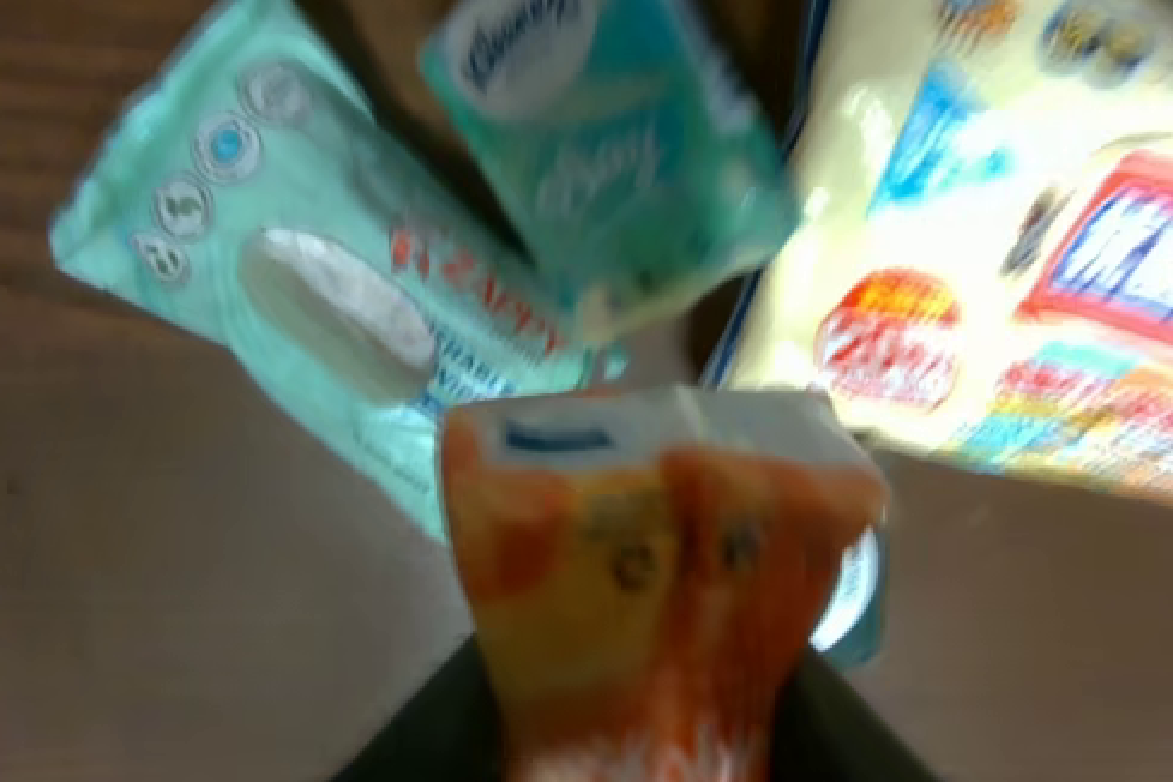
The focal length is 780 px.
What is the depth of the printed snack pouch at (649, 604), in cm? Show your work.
Actual size ≈ 3.4 cm
Endpoints: (471, 604), (823, 604)
Apparent size = 823 - 471 = 352 px
Distance from the camera = focal length · actual size / apparent size = 780 · 3.4 / 352 = 7.5 cm
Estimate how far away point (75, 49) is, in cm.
17.2
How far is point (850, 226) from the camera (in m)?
0.172
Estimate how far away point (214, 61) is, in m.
0.152
